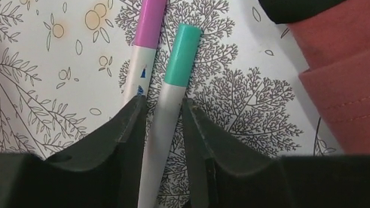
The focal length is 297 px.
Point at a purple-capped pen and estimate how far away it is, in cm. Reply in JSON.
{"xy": [150, 15], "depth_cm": 14.9}
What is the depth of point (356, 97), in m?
0.107
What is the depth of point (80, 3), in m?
0.172
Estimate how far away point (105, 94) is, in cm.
16.8
